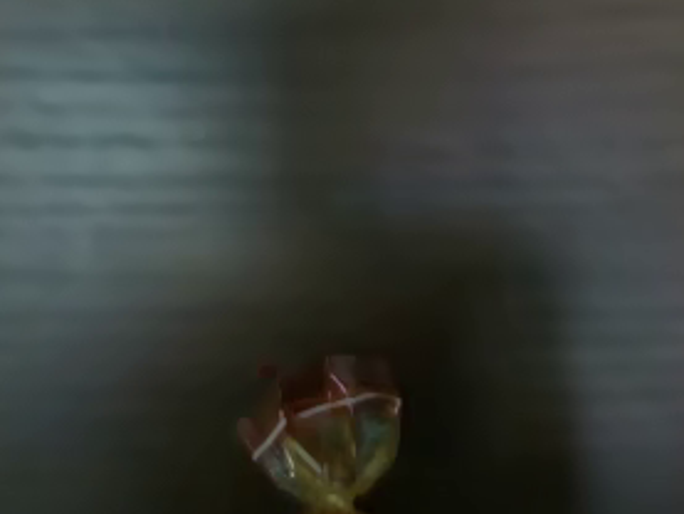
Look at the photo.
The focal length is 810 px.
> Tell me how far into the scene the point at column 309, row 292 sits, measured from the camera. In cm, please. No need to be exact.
10 cm
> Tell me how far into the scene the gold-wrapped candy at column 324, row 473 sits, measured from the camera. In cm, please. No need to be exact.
9 cm
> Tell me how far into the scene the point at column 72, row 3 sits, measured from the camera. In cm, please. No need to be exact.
10 cm
